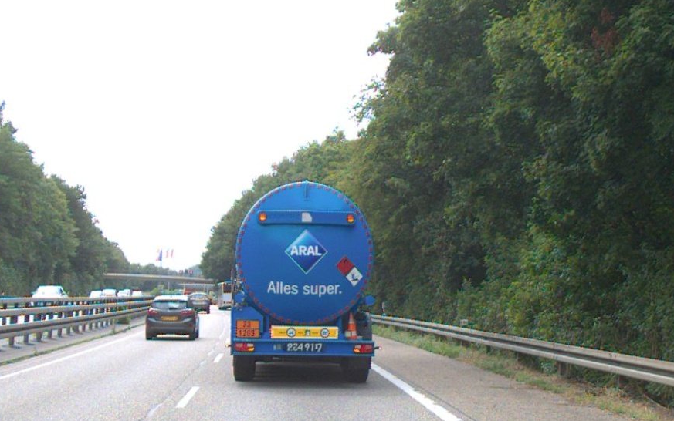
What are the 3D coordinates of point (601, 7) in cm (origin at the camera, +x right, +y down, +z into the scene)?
(454, -332, 2176)

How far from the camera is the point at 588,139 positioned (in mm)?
23569

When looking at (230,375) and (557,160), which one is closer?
(230,375)

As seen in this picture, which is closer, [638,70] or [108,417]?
[108,417]

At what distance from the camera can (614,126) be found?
2322 cm

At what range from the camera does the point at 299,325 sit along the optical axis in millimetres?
20822

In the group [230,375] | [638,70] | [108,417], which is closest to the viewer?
[108,417]

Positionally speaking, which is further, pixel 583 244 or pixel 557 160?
pixel 583 244

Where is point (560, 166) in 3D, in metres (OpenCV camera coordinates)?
(5.31, -0.98, 29.79)

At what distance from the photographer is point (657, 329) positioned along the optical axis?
2531 centimetres

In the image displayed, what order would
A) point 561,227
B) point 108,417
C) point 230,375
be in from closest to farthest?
point 108,417, point 230,375, point 561,227

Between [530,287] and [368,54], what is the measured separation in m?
17.3

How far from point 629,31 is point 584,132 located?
13.0 feet

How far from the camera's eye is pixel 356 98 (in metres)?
63.2

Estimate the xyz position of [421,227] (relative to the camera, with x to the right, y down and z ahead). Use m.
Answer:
(3.75, 0.75, 55.47)

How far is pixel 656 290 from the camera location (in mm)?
25472

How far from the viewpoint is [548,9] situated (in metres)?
22.3

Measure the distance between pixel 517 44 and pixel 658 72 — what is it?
3.56 metres

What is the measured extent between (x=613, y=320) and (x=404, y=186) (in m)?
28.4

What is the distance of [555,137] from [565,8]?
3.44m

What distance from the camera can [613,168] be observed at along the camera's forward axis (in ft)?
86.8

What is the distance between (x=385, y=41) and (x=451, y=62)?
651 inches

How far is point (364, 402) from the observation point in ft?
59.2
